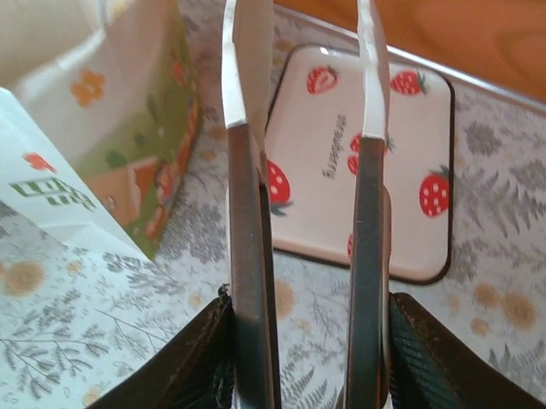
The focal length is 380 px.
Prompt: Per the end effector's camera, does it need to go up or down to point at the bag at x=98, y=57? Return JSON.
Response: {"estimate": "up"}

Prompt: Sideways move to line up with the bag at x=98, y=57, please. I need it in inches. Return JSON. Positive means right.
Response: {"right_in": -5.4}

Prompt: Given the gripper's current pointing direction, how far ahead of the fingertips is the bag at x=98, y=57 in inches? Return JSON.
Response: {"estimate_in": 7.4}

